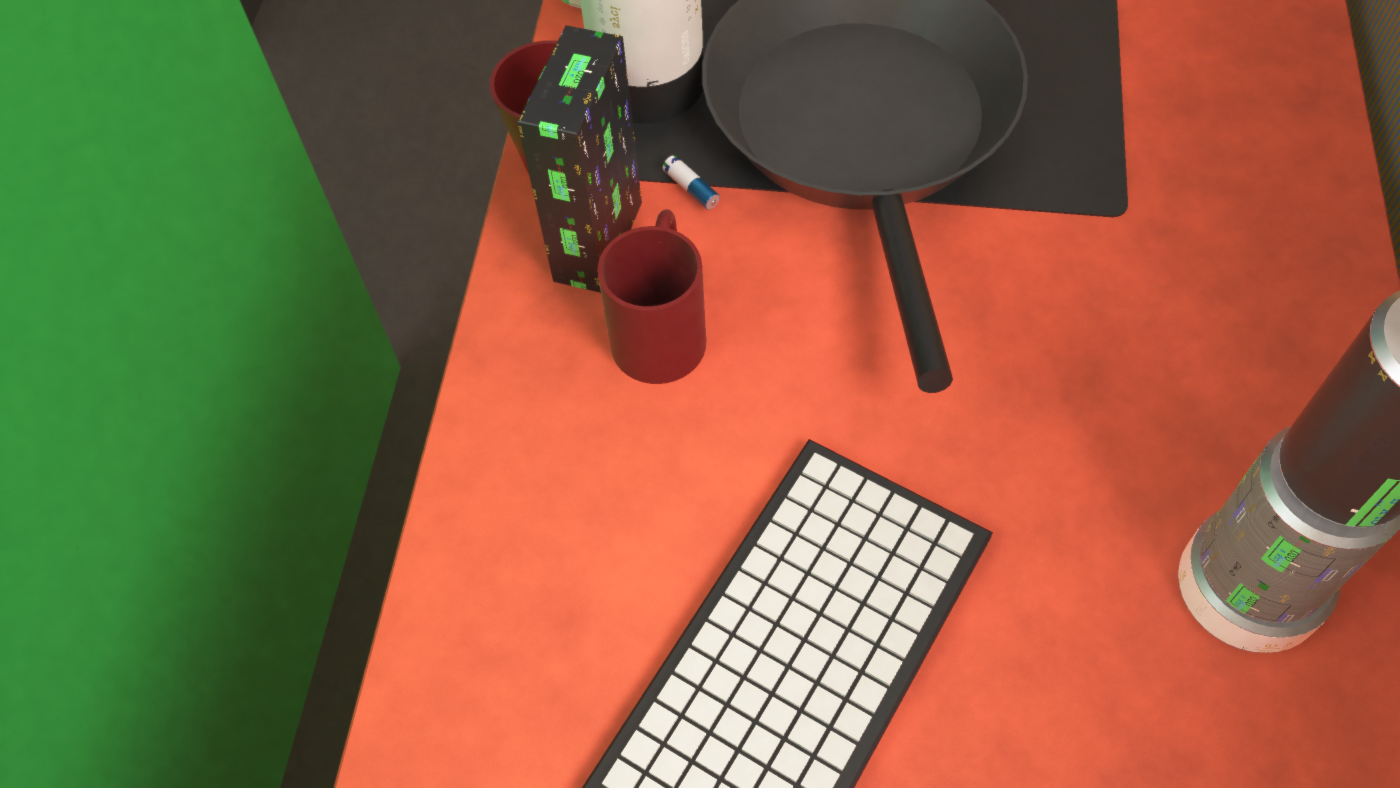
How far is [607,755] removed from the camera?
727 mm

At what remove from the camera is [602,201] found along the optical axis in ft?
2.798

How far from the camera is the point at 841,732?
2.393 feet

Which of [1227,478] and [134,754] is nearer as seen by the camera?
[1227,478]

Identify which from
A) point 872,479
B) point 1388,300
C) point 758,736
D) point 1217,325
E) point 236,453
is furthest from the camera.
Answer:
point 236,453

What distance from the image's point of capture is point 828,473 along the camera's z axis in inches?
31.95

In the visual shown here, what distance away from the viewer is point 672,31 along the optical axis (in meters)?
0.919

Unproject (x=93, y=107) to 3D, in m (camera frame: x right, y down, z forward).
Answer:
(-0.490, -0.232, 1.036)

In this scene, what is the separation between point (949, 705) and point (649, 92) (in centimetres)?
49.5

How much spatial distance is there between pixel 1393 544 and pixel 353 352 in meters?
1.240

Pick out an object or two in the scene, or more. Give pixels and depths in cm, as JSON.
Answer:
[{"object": "box", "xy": [582, 153], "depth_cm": 78.8}, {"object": "battery", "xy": [691, 182], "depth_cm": 94.1}]

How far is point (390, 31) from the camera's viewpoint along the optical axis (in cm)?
220.4

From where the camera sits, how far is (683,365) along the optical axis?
86.0 centimetres

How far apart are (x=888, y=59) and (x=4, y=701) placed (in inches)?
33.41

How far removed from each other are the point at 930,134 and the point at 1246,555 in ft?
1.357

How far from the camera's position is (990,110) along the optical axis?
968 mm

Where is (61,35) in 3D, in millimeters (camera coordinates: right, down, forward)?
(-491, -276, 986)
